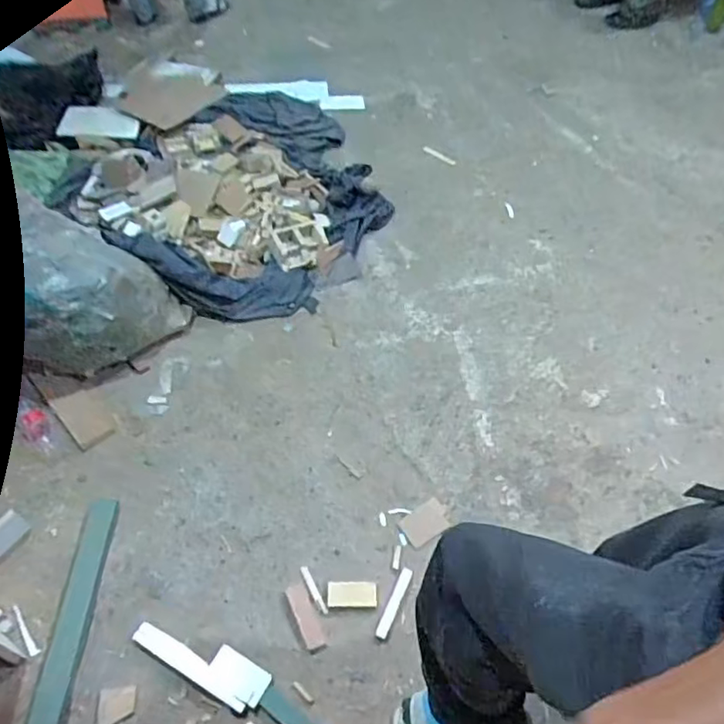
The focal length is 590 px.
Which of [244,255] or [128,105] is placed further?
[128,105]

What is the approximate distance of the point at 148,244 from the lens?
5.129 ft

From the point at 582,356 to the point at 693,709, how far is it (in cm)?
146.3

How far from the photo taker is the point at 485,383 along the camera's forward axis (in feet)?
5.046

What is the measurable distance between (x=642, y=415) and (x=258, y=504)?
994mm

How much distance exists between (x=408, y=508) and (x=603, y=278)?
1.001 m

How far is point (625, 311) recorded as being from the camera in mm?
1742

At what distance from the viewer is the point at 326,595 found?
122.3 centimetres

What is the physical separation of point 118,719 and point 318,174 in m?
1.533

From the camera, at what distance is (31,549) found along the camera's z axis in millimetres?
1241

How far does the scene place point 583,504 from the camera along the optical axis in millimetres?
1350

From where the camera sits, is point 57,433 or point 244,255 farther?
point 244,255

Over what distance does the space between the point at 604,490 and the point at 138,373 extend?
1188mm

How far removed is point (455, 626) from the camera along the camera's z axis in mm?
727

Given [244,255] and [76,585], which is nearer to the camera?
[76,585]

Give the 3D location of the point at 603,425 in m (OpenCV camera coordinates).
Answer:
(0.616, 0.162, 1.496)

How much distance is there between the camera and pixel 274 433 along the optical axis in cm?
144.9

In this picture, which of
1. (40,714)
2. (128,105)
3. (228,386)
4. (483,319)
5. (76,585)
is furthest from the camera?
(128,105)

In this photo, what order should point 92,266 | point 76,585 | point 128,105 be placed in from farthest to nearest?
point 128,105, point 92,266, point 76,585

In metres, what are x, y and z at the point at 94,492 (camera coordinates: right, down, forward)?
(-0.606, 0.296, 1.332)

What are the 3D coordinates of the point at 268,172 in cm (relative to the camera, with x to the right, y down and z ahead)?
(-30.2, -61.0, 189.3)

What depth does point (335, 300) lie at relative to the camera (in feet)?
5.482

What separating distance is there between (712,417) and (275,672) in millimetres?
1228
